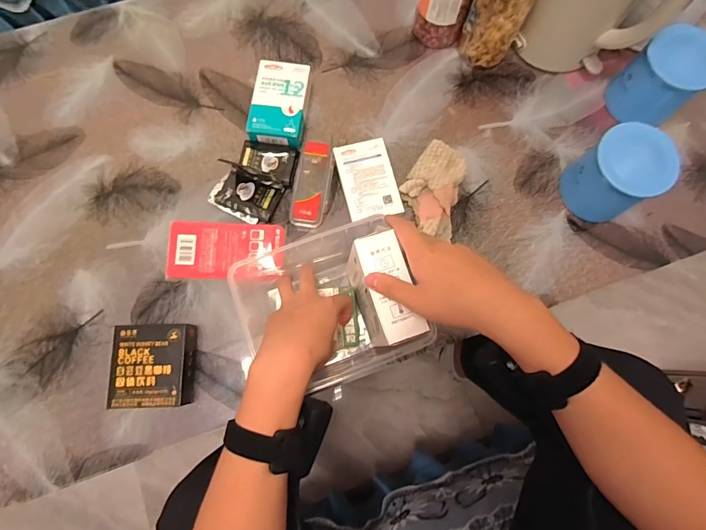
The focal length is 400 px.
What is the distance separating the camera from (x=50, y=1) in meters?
1.01

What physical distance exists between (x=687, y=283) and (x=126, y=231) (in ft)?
4.27

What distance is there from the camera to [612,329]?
1040 millimetres

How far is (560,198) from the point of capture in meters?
0.59

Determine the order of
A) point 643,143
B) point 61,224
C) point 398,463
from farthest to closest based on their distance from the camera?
point 398,463 > point 61,224 > point 643,143

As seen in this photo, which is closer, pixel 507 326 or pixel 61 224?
pixel 507 326

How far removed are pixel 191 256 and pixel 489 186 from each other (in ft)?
1.47

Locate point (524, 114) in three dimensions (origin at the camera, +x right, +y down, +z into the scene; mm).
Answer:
(272, -239, 630)

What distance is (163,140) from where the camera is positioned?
0.60 metres

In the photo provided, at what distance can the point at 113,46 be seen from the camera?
642mm

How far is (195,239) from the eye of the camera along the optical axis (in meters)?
0.56

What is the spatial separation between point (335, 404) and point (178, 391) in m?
0.55

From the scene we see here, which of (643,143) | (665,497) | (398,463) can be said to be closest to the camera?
(665,497)

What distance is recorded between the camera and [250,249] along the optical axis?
0.55 meters

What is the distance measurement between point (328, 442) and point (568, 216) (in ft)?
2.40

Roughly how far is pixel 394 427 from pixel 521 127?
707mm

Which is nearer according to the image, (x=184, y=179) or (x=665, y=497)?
(x=665, y=497)

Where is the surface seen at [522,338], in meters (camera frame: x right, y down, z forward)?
(0.142, 0.062, 0.331)

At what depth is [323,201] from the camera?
580 mm

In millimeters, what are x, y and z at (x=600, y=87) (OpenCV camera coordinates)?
(387, -278, 622)

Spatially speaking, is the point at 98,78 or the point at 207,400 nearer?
the point at 207,400

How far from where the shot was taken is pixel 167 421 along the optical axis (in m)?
0.52

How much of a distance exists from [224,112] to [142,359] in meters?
0.38
